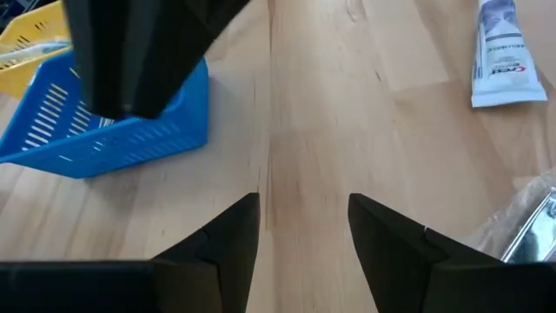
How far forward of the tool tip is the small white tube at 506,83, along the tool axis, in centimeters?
8.1 centimeters forward.
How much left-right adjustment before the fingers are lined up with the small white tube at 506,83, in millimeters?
Roughly 129 millimeters to the right.
